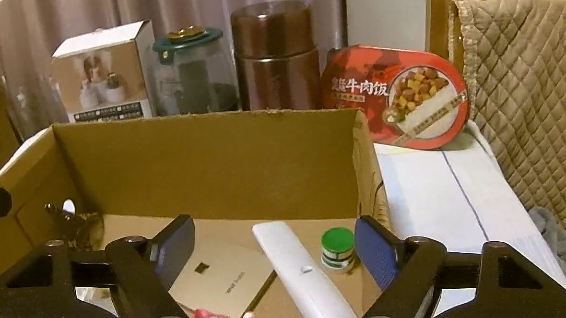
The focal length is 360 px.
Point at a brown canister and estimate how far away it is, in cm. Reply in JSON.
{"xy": [274, 47], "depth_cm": 41.9}
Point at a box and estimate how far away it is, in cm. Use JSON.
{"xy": [101, 71], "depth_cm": 44.6}
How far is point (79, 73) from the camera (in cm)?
44.1
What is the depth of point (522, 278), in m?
0.07
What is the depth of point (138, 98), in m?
0.47
